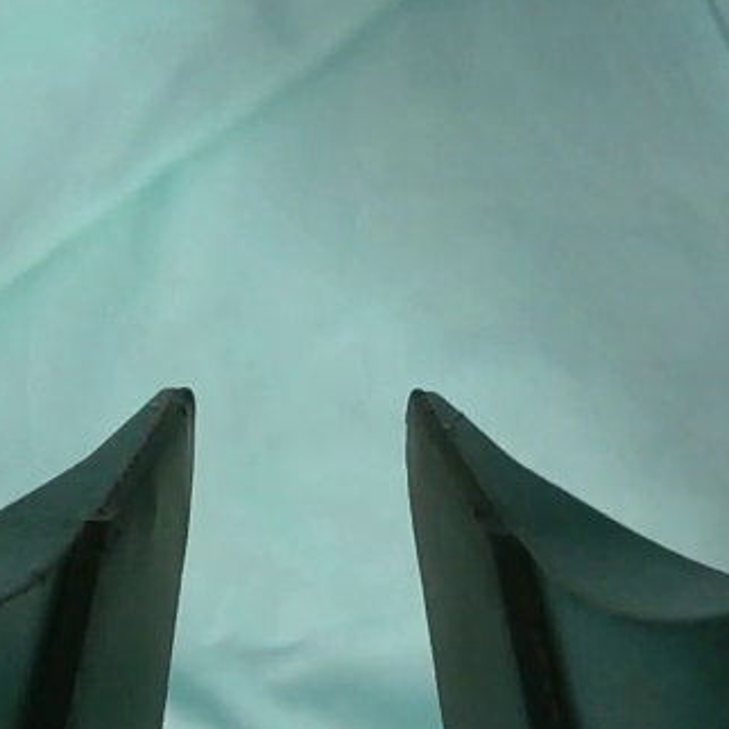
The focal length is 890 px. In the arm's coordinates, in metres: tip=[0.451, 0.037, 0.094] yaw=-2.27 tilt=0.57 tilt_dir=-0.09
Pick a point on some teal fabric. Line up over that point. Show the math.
Teal fabric: pixel (311, 82)
Where the gripper would land: (415, 249)
Offset right in the picture ≈ -0.026 m
Offset up in the picture ≈ 0.040 m
Picture right, in the arm's axes = (cos(yaw), sin(yaw)) = (cos(-2.27), sin(-2.27)) = (-0.644, -0.765)
Picture up, in the arm's axes = (-sin(yaw), cos(yaw)) = (0.765, -0.644)
Move = offset right × picture right + offset up × picture up = -0.026 × (-0.644, -0.765) + 0.040 × (0.765, -0.644) = (0.047, -0.006) m
New position = tip + move = (0.451, 0.037) + (0.047, -0.006) = (0.498, 0.031) m
Length of the move = √(0.047² + (-0.006)²) = 0.047 m
Lined up before the move (within 0.02 m)? 0.047 ≥ 0.02, so no
